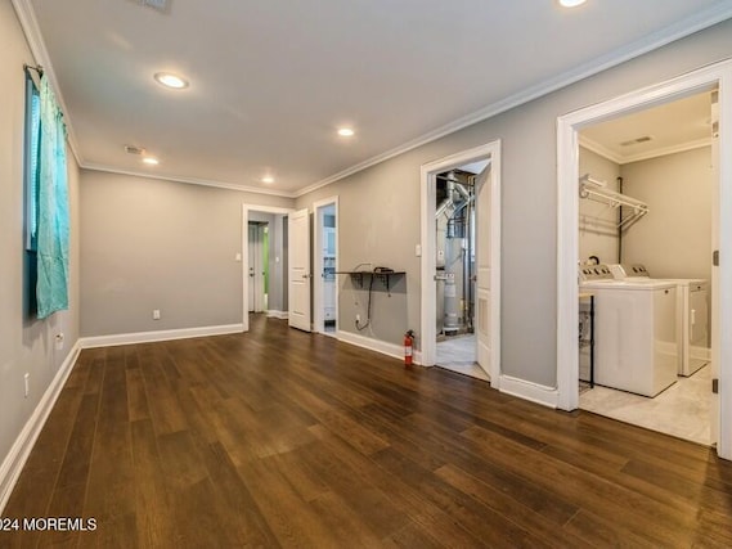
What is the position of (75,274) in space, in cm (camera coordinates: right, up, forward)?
(-336, 0, 415)

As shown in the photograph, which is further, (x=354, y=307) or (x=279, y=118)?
(x=354, y=307)

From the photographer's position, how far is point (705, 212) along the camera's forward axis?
3643 mm

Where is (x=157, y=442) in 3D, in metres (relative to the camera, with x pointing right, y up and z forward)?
(-1.22, -1.00, 2.09)

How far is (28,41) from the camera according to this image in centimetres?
205

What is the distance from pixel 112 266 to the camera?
4786 mm

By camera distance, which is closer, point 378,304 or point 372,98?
point 372,98

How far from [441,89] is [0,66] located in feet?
8.23

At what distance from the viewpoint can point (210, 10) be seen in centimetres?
186

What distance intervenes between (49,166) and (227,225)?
3359 millimetres

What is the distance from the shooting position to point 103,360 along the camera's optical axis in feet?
13.2

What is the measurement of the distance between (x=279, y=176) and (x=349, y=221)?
51.0 inches

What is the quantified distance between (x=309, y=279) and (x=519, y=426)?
4.10 meters

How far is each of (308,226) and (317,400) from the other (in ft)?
11.5

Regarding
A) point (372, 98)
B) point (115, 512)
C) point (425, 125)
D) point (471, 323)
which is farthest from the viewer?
point (471, 323)

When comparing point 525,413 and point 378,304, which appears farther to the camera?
point 378,304

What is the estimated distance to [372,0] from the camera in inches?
69.0

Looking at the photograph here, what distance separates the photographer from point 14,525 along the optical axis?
4.72ft

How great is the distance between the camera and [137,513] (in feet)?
4.86

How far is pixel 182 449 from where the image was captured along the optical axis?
6.57 ft

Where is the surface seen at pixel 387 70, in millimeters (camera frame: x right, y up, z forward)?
(160, 1426, 2378)

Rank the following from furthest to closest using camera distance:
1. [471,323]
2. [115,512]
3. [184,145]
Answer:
[471,323] > [184,145] > [115,512]

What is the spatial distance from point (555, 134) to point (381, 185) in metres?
2.15
